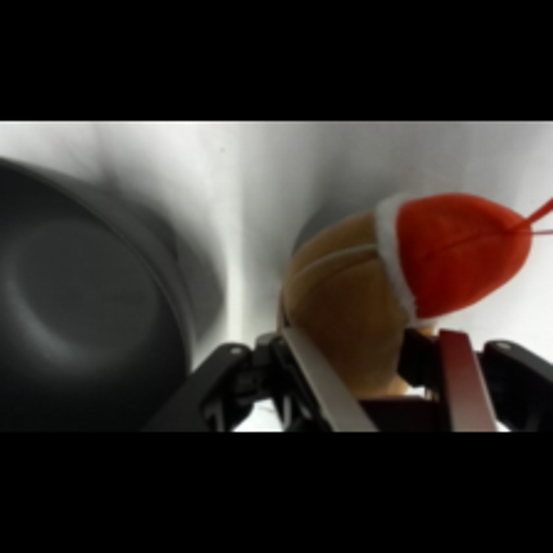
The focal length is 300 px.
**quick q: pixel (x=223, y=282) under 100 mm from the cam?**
no

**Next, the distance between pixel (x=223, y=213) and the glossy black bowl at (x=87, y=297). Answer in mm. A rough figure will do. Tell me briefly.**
Going straight from pixel (x=223, y=213) to the glossy black bowl at (x=87, y=297) covers 105 mm.

